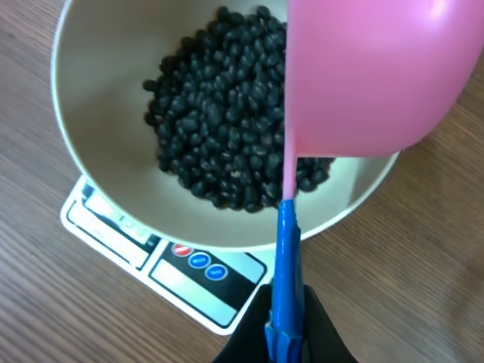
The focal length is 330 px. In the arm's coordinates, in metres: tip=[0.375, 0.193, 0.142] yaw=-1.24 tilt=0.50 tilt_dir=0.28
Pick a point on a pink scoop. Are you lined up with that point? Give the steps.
Pink scoop: at (381, 80)
Spot straight below the gripper: (281, 241)
Error right in the picture ≈ 0.022 m
Error up in the picture ≈ 0.057 m
Picture right, in the arm's axes = (cos(yaw), sin(yaw)) = (cos(-1.24), sin(-1.24)) = (0.325, -0.946)
Picture up, in the arm's axes = (-sin(yaw), cos(yaw)) = (0.946, 0.325)
Move = error right · picture right + error up · picture up = 0.022 · (0.325, -0.946) + 0.057 · (0.946, 0.325) = (0.061, -0.002) m
New position = tip + move = (0.375, 0.193) + (0.061, -0.002) = (0.436, 0.191) m
Distance to move = √(0.061² + (-0.002)²) = 0.061 m
Lined up (within 0.02 m)? 0.061 ≥ 0.02, so no
